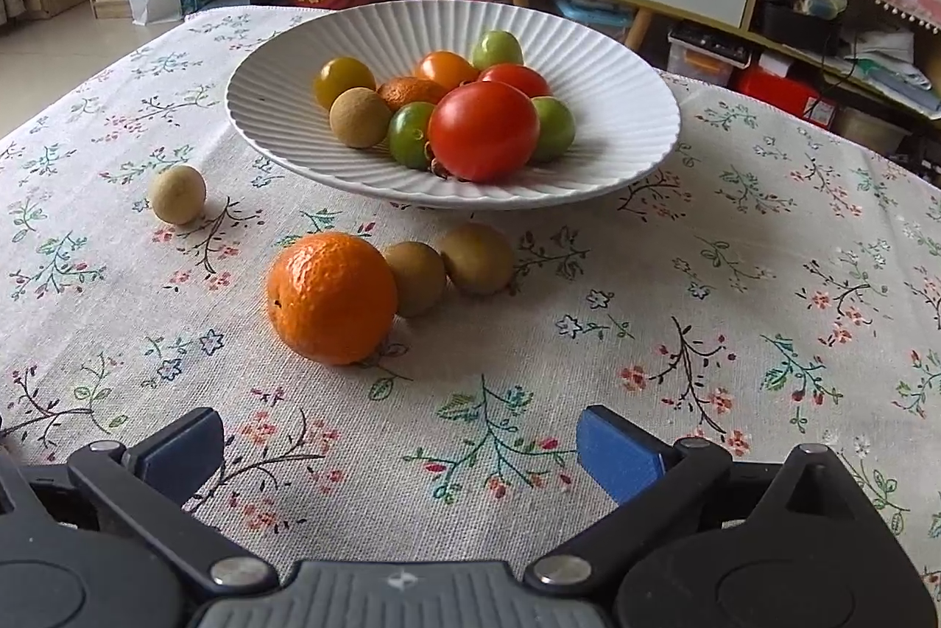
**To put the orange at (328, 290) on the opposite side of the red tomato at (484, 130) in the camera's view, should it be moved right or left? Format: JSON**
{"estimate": "right"}

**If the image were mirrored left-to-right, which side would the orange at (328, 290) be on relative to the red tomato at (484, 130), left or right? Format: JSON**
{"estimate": "right"}

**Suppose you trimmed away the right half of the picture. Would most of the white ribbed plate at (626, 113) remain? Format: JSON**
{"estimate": "no"}

